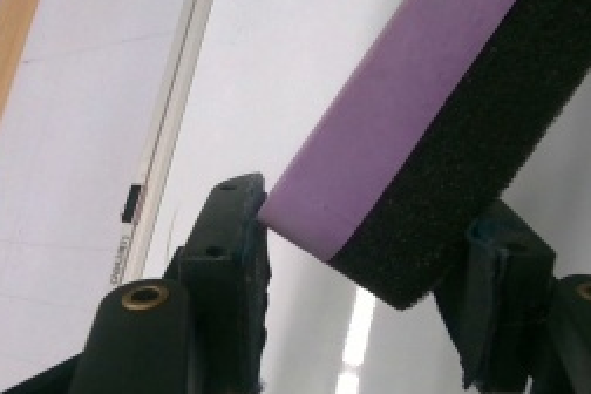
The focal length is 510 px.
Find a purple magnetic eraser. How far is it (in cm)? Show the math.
Pixel: (444, 22)
Endpoints: (359, 68), (432, 119)
Span in pixels = √((432 − 359)² + (119 − 68)²) = 89 px
Actual span ≈ 1.2 cm
Depth = focal length × actual span ÷ span in pixels = 510 × 1.2 ÷ 89 = 6.9 cm
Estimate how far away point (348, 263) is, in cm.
7.2
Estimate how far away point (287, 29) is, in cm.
21.8
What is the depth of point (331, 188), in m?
0.069
